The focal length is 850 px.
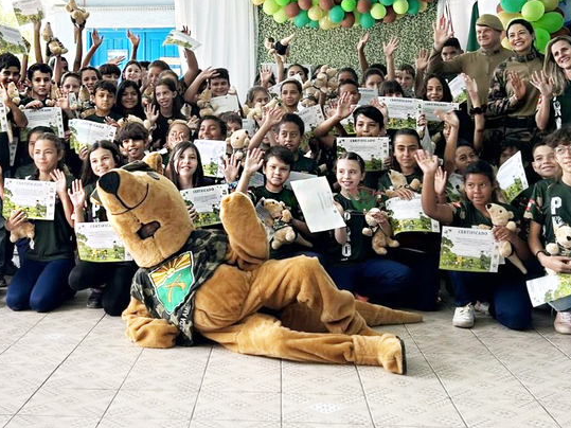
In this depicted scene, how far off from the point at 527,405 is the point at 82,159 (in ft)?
9.31

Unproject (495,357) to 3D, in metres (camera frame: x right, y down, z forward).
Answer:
(0.89, 0.61, 3.72)

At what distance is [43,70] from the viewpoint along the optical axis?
5.27 meters

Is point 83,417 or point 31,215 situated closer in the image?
point 83,417

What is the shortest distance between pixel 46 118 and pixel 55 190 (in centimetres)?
66

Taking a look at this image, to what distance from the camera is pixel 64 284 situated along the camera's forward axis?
4.65m

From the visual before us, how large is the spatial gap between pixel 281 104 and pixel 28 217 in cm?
163

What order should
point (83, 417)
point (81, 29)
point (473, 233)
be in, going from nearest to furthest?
point (83, 417)
point (473, 233)
point (81, 29)

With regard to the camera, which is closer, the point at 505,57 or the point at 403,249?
the point at 403,249

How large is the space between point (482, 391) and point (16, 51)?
13.2 ft

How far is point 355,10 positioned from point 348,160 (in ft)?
25.0

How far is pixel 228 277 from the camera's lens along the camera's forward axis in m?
3.69

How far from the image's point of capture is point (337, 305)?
3.63 metres

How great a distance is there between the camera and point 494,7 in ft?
37.6

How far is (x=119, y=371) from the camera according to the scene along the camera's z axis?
11.2 ft

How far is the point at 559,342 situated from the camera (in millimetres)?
3982

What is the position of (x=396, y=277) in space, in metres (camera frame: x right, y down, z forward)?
(0.58, 0.33, 4.50)

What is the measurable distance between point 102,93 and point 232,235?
1911mm

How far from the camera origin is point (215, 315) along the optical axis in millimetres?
3666

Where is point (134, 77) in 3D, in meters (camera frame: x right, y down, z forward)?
(-1.16, -1.04, 6.41)

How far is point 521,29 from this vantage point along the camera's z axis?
5400 mm

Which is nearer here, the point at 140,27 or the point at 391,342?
the point at 391,342

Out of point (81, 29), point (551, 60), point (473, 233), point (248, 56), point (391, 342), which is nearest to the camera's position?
point (391, 342)
